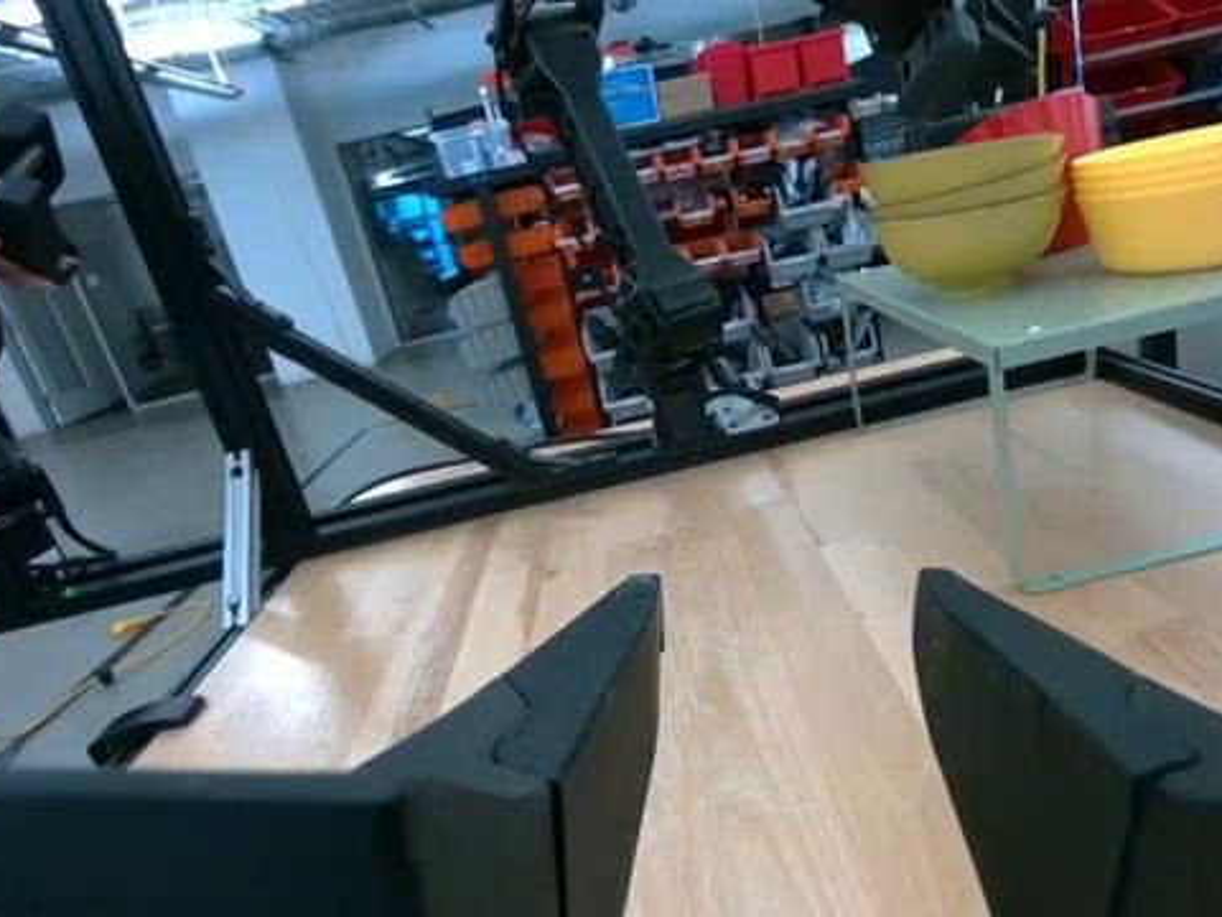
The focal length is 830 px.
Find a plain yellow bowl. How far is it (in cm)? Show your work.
Position in the image: (961, 250)
Edge pixels: (894, 262), (1051, 232)
Size in the image = sqrt((1051 - 894)^2 + (262 - 232)^2) = 160 px
Physical size ≈ 9.1 cm
Distance from the camera = focal length * physical size / size in the image = 830 * 9.1 / 160 = 47.2 cm
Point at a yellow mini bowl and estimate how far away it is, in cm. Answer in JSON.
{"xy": [1210, 143], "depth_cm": 39.5}
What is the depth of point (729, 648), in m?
0.448
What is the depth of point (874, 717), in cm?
37.1
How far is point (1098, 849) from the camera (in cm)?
6.4
